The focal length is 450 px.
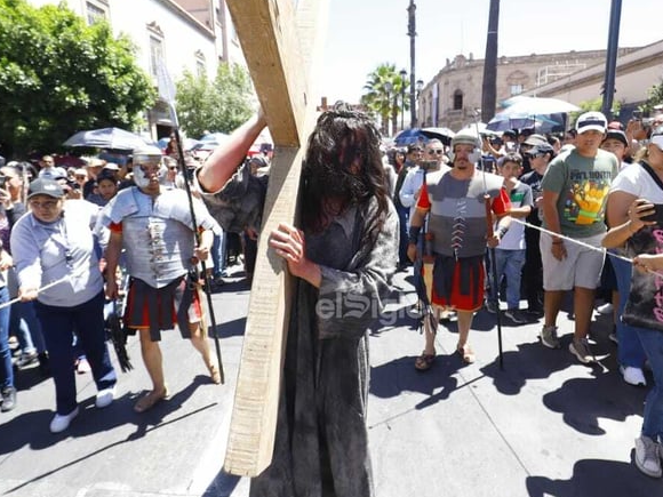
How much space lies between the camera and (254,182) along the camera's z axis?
1667 mm

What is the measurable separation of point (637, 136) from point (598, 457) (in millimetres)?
6204

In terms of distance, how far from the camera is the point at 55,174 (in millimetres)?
5977

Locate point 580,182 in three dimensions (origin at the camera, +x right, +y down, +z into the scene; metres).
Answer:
(2.22, -0.60, 4.11)

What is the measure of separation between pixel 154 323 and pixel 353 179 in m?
2.52

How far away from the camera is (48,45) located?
1142cm

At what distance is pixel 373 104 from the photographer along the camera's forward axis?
4515 centimetres

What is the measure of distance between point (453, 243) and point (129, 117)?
43.1 ft

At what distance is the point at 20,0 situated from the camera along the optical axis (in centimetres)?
1191

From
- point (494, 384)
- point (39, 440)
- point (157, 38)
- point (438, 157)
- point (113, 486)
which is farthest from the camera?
point (157, 38)

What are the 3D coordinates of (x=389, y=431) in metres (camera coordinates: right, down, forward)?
(0.40, 1.27, 3.22)

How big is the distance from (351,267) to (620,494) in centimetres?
222

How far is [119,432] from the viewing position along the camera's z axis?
326 centimetres

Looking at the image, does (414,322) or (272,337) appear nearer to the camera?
(272,337)

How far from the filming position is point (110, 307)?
4894 millimetres

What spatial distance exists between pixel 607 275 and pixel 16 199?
21.1 ft

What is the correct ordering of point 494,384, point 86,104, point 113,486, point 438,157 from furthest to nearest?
point 86,104 > point 438,157 > point 494,384 > point 113,486

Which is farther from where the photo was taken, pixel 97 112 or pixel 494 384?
pixel 97 112

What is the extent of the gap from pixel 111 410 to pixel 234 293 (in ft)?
10.4

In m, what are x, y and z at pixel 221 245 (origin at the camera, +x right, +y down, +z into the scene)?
(-1.83, -0.06, 7.32)

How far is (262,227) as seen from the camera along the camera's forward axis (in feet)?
4.16

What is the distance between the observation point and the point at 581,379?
3.94m

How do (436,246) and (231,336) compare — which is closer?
(436,246)
